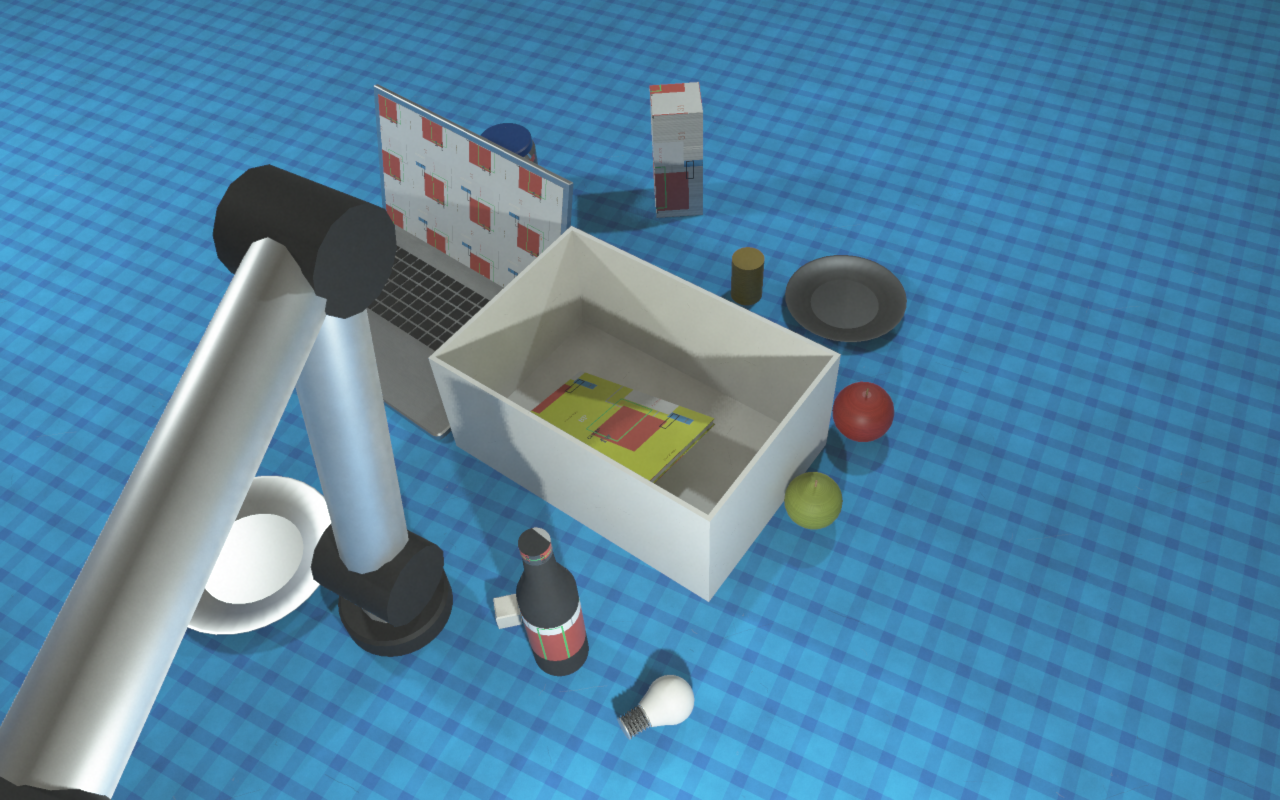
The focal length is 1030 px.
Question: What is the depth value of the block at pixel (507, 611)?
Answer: 1.12 m

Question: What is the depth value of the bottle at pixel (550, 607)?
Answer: 0.98 m

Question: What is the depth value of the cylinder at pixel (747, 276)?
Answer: 1.37 m

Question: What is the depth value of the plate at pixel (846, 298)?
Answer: 1.41 m

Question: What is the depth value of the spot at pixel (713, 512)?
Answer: 1.01 m

